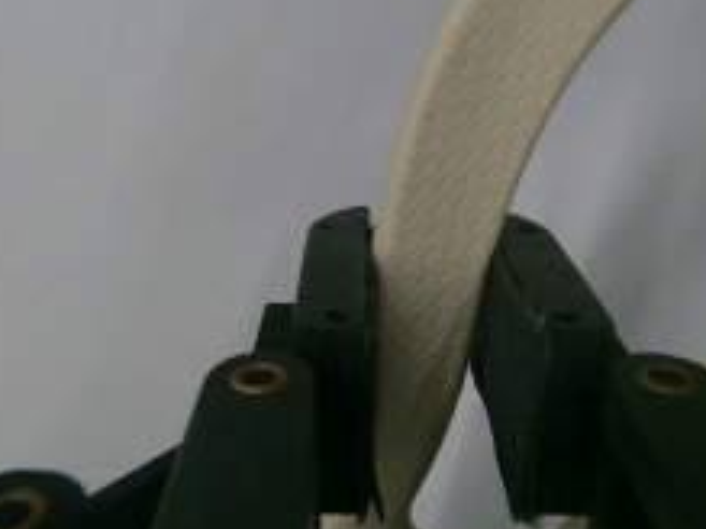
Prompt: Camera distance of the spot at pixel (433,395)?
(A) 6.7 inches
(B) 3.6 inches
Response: (B) 3.6 inches

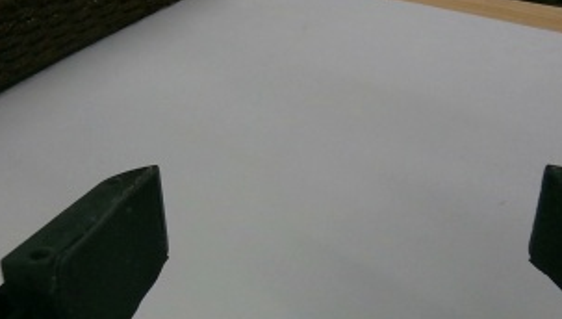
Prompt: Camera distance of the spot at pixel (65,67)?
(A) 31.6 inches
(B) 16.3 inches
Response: (B) 16.3 inches

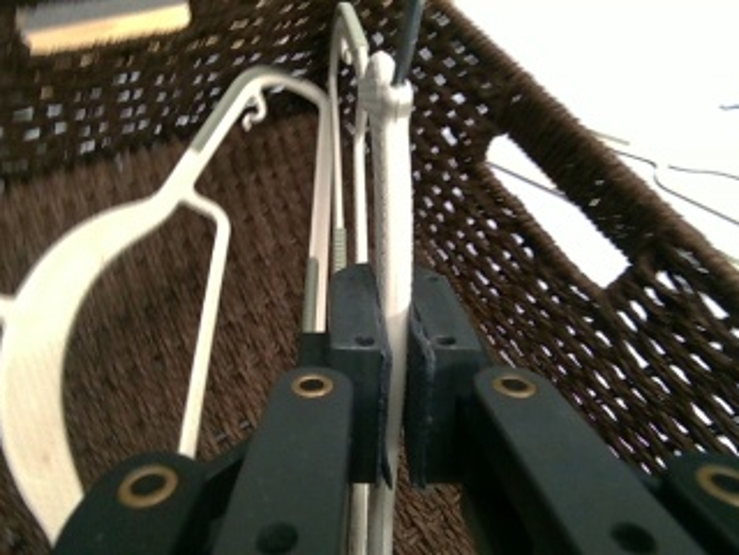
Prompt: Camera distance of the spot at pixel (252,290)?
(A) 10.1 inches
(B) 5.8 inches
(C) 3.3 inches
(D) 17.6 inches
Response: (A) 10.1 inches

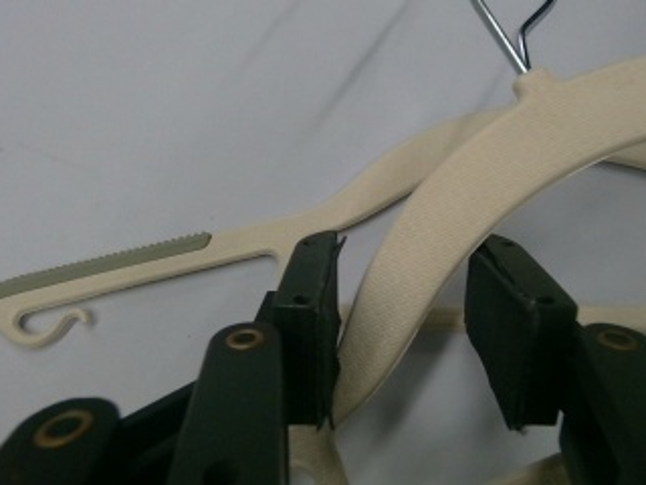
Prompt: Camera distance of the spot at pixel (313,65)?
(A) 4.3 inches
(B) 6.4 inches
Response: (B) 6.4 inches

